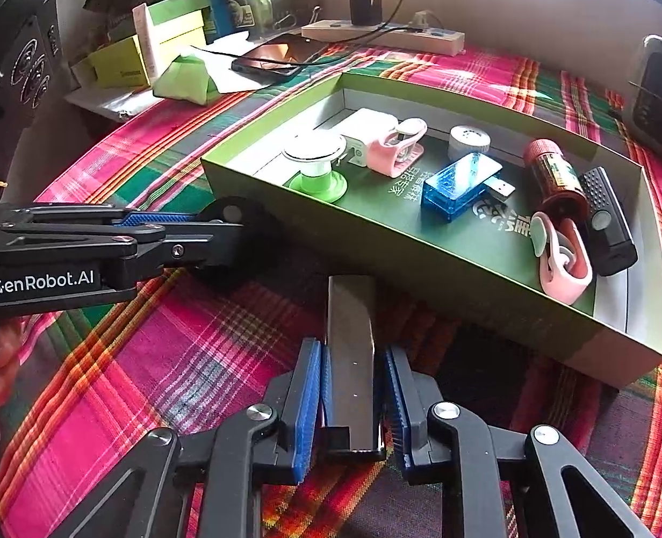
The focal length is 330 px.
Operator: Compare the disc located at <237, 220> with the green box located at <403, 259>: which one is closer to the camera? Answer in JSON.
Robot: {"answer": "green box"}
Operator: Less than 30 centimeters between the lens and the dark flat bar located at <350, 335>? Answer in JSON.
Robot: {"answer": true}
Operator: What is the depth value of the spot at pixel <339, 368> in centimeters? Answer in JSON.
Robot: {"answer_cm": 11.5}
Operator: For this image, determine the depth of the spot at pixel <403, 337>. I need it in centimeters. Answer in JSON.
Robot: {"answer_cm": 13.2}
Operator: For this image, determine the depth of the spot at pixel <390, 400>. I need it in centimeters. Answer in JSON.
Robot: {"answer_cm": 9.3}
Operator: Let me know the depth of the spot at pixel <280, 128>. I need it in centimeters. Answer in JSON.
Robot: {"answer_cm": 20.9}
